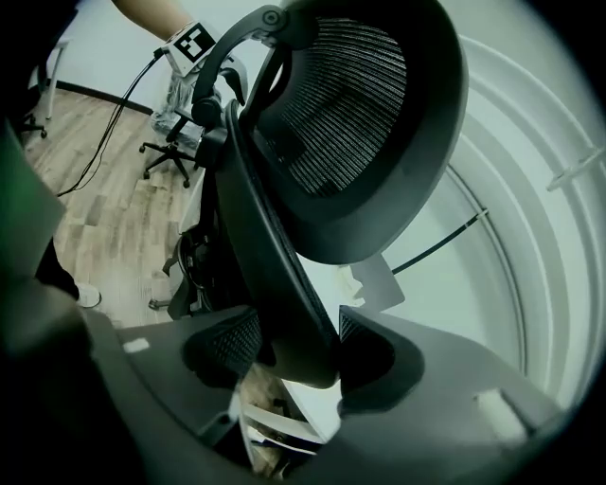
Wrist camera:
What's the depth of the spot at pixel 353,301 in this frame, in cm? Close to 69.3cm.
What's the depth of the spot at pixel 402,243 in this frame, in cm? Roughly 82.8cm from the viewpoint.
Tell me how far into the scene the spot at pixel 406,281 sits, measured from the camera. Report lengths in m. The depth is 0.791m.
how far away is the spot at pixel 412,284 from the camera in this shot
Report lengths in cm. 76.9cm from the camera.
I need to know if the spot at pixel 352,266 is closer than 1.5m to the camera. Yes.
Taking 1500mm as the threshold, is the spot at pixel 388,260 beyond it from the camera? No.
